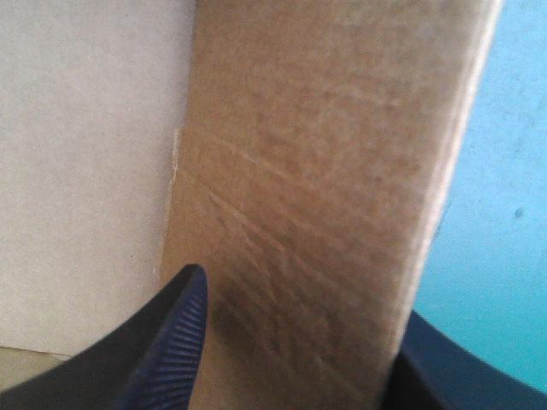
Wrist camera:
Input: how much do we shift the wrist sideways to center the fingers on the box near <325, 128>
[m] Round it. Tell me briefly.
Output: Approximately 0.01 meters right.
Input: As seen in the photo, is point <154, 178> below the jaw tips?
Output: No.
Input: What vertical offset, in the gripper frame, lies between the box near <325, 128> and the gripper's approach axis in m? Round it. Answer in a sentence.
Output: Jog 0.05 meters up.
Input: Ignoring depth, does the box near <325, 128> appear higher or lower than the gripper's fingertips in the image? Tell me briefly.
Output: In the image, the box near <325, 128> appears higher than the gripper's fingertips.
